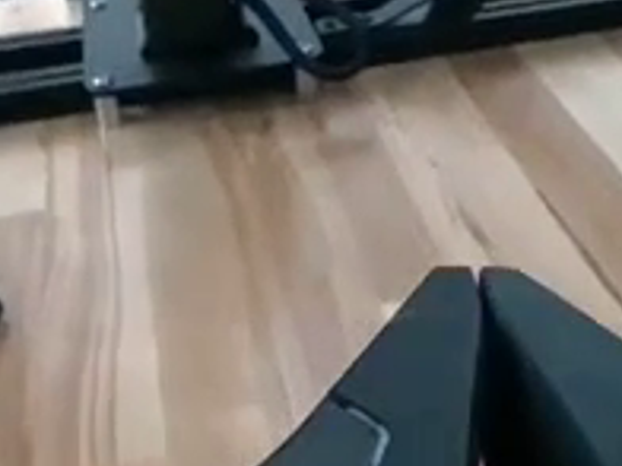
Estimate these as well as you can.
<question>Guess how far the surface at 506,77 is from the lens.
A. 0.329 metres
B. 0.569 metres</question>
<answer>B.</answer>
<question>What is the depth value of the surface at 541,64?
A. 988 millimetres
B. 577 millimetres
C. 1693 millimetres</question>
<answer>B.</answer>
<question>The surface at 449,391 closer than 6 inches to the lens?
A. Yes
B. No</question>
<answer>A.</answer>
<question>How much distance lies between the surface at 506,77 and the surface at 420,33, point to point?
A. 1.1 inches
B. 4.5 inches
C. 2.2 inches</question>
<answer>C.</answer>
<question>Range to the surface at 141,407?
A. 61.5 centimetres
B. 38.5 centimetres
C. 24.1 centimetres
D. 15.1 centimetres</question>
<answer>B.</answer>
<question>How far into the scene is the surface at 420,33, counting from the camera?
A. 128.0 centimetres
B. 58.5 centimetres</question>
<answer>B.</answer>
